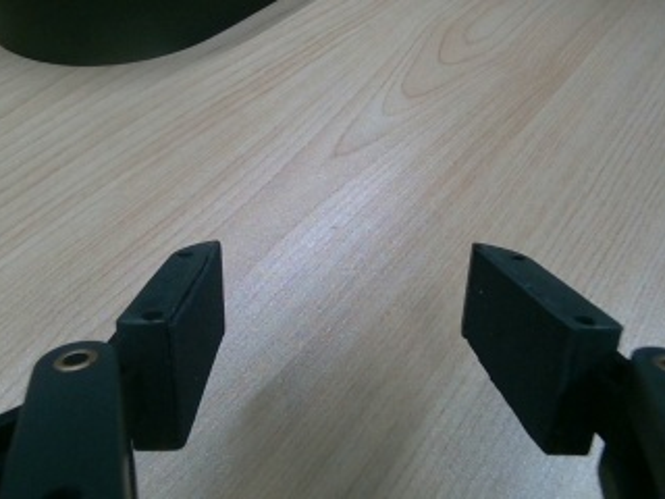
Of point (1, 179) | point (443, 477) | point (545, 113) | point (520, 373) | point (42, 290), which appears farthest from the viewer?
point (545, 113)

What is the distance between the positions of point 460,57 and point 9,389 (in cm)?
21.3

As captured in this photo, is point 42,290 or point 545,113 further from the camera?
point 545,113

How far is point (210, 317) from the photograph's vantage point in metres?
0.090

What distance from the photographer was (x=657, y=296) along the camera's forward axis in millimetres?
144

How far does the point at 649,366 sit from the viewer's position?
2.60 inches

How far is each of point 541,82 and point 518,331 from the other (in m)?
0.157

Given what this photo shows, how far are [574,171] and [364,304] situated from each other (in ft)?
0.319

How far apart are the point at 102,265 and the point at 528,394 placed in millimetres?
125

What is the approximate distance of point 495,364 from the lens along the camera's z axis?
0.090 meters

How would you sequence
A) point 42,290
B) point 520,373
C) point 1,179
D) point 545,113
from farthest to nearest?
point 545,113, point 1,179, point 42,290, point 520,373

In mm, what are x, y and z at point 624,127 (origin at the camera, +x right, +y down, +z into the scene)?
(115, -48, 186)

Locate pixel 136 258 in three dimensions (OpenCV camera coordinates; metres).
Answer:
(-0.064, 0.003, 0.142)

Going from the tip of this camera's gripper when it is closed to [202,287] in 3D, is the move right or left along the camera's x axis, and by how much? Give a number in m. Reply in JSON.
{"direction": "left", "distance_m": 0.026}

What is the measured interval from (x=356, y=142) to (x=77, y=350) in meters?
0.131

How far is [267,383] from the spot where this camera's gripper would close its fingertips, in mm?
36

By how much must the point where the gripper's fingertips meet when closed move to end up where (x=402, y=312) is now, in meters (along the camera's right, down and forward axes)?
(0.019, 0.011, 0.022)

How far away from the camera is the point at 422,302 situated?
0.138 meters

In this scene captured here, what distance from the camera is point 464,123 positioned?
18.4 cm

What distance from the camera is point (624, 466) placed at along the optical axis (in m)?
0.064

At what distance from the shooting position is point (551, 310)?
7.4 cm

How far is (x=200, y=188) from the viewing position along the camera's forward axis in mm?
159

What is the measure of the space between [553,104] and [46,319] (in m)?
0.204

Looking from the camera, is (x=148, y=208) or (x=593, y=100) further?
(x=593, y=100)

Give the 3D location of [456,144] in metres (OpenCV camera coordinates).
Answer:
(0.047, -0.040, 0.177)

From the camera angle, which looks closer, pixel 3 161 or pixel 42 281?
pixel 42 281

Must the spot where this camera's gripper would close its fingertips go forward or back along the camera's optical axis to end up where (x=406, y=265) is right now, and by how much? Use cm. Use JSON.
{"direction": "forward", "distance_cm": 3.2}
